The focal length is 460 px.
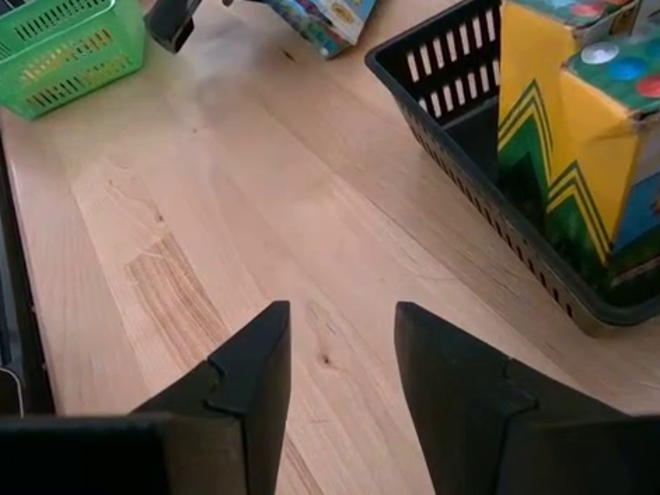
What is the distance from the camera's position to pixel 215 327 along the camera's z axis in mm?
219

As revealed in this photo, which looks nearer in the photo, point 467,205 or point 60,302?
point 467,205

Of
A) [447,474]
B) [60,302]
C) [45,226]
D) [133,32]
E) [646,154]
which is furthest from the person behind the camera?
[133,32]

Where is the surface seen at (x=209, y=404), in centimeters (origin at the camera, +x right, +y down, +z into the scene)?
(-1.6, 2.1, 6.0)

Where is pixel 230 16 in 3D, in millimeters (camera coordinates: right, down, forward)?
(-88, -203, 393)

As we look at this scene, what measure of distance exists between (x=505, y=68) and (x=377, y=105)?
0.445 feet

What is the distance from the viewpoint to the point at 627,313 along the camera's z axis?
11.9 cm

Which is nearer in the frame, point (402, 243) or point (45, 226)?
point (402, 243)

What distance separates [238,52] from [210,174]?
0.423 ft

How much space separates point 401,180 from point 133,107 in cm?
24.5

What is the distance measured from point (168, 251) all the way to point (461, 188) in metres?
0.162

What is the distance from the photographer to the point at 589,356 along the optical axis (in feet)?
0.543

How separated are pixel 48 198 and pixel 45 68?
0.121 metres

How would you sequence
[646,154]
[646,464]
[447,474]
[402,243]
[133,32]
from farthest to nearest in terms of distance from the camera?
[133,32] > [402,243] > [646,154] > [447,474] > [646,464]

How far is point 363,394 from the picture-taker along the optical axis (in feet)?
0.594

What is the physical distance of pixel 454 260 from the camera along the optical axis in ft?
0.661

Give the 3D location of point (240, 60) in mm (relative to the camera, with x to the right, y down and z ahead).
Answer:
(-69, -144, 346)

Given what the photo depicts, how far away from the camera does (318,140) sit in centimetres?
26.9

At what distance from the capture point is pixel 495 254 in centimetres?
19.7

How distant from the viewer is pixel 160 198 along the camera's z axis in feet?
0.938

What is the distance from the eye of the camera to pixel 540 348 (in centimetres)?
17.1

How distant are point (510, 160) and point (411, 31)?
86 mm

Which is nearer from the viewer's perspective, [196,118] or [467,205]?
[467,205]
